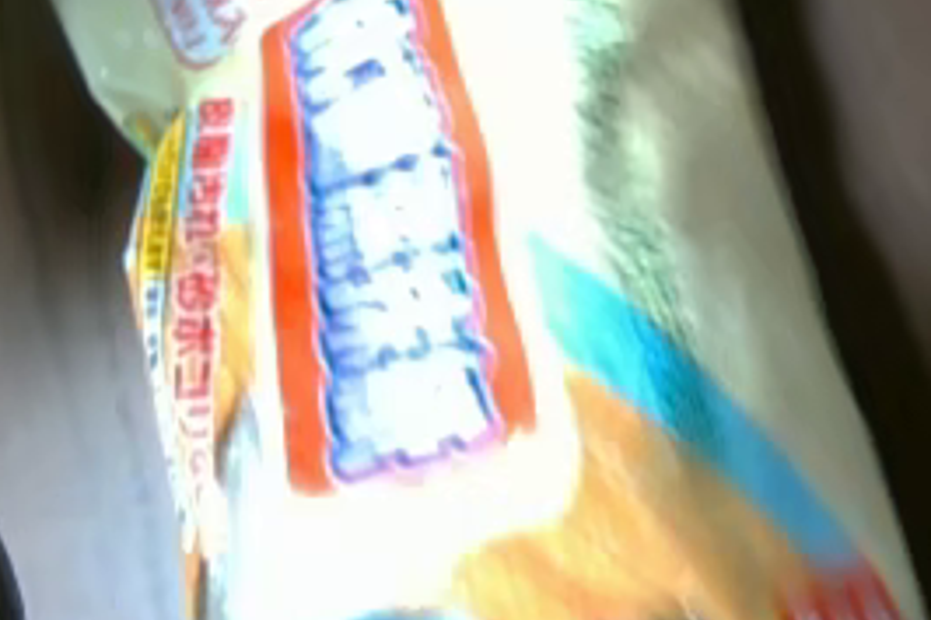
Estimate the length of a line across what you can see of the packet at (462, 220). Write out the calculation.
Real span ≈ 10.8 cm
Endpoints: (137, 314), (766, 134)
Span in pixels = sqrt((766 - 137)^2 + (314 - 134)^2) = 654 px
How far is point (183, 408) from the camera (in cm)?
18.0
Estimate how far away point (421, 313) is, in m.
0.166
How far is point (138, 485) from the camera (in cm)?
23.6
